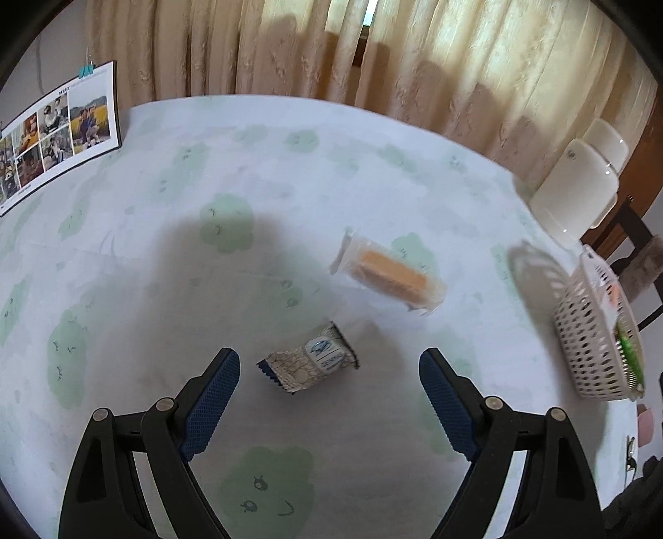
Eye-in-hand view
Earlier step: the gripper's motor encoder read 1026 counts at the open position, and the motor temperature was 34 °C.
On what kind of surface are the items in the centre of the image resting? They are resting on a table covered with a white cloth that has a pale green pattern of smiling faces.
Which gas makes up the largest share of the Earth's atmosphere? Nitrogen
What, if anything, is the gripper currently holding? Nothing; it is empty.
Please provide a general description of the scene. A table with a patterned white and green covering holds two small wrapped items, with an open two-fingered gripper in the foreground. A white perforated basket and a white container stand at the right, and a sheet of printed photographs is at the upper left. Gold-coloured curtains hang in the background.
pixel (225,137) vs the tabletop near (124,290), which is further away It would be pixel (225,137).
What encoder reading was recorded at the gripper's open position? 1026 counts
